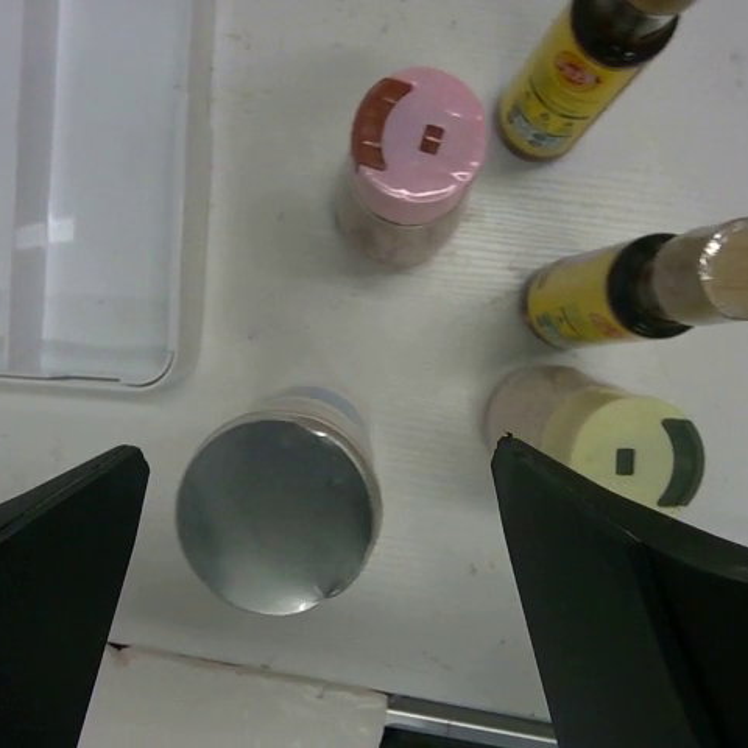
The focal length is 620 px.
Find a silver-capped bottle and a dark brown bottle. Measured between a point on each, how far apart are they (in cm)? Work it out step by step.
Silver-capped bottle: pixel (281, 499), depth ≈ 16.9 cm
Dark brown bottle: pixel (583, 80), depth ≈ 22.2 cm
Gap in the image plane ≈ 17.7 cm
Depth gap = 22.2 − 16.9 = 5.3 cm
Straight-line distance = √(gap in the image plane² + depth gap²) = √(17.7² + 5.3²) = 18.5 cm
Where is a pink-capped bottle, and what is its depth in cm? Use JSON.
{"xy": [416, 148], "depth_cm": 20.7}
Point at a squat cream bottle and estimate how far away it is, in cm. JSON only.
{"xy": [608, 438], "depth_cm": 21.0}
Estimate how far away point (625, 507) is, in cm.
9.8
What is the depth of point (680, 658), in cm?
6.8
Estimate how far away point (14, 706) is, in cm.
9.0
